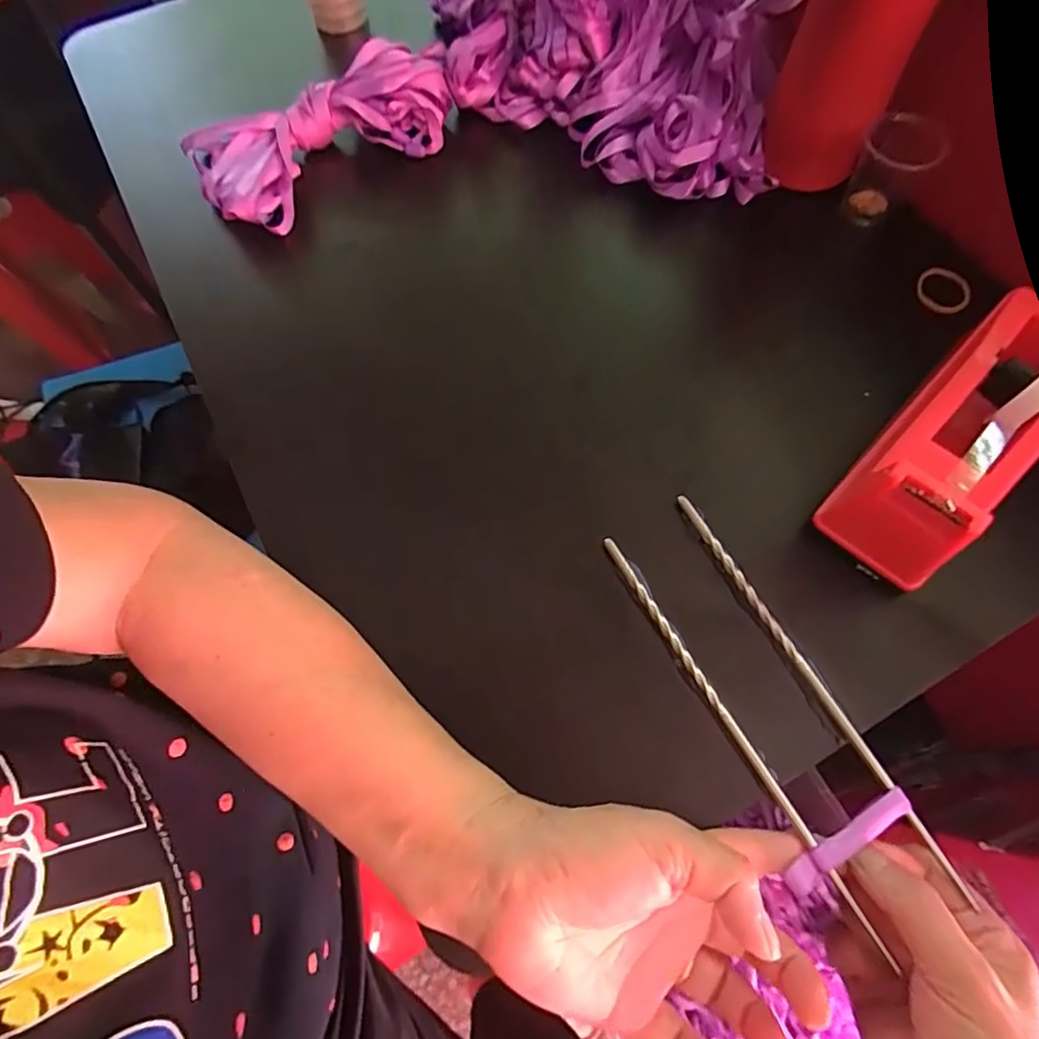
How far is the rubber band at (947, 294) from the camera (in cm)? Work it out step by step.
Opposite edges: (915, 291), (971, 291)
Physical span ≈ 3.8 cm
Apparent span = 971 - 915 = 56 px
Focal length ≈ 580 px
Distance = focal length · physical span / apparent span = 580 · 3.8 / 56 = 39.4 cm
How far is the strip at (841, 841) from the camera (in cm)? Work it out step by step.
Opposite edges: (789, 889), (904, 795)
Physical span ≈ 6.7 cm
Apparent span = √((904 - 789)² + (889 - 795)²) = 149 px
Distance = focal length · physical span / apparent span = 580 · 6.7 / 149 = 26.1 cm
